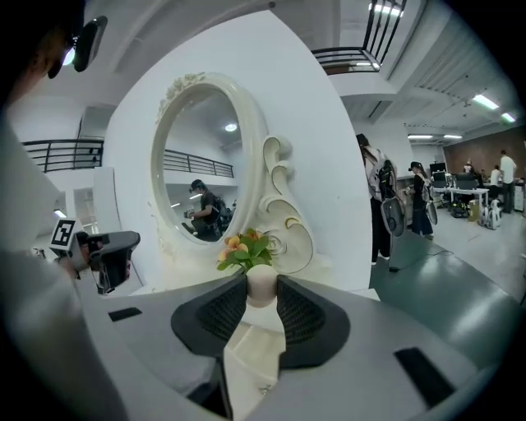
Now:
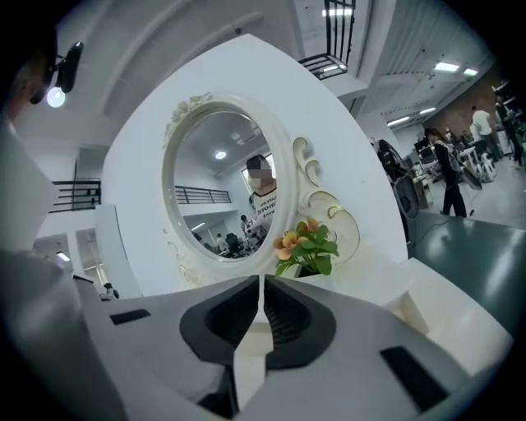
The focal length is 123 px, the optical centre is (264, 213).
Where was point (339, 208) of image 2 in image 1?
[296, 221]
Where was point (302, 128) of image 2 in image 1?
[288, 127]
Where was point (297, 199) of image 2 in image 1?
[257, 201]
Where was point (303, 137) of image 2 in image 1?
[278, 138]
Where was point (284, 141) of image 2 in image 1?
[258, 139]
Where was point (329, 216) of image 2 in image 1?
[286, 227]
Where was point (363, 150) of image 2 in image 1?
[349, 163]
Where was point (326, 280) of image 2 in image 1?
hidden
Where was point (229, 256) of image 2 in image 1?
[200, 238]
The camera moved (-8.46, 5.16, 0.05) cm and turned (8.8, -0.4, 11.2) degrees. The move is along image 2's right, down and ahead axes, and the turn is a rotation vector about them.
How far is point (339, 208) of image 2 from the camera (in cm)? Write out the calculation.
In image 1: (296, 221)
Lens distortion: too large to triangulate
Depth by eye ~ 24.2 cm
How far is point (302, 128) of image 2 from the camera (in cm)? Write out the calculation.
In image 1: (288, 127)
Lens distortion: too large to triangulate
Depth by eye ~ 27.5 cm
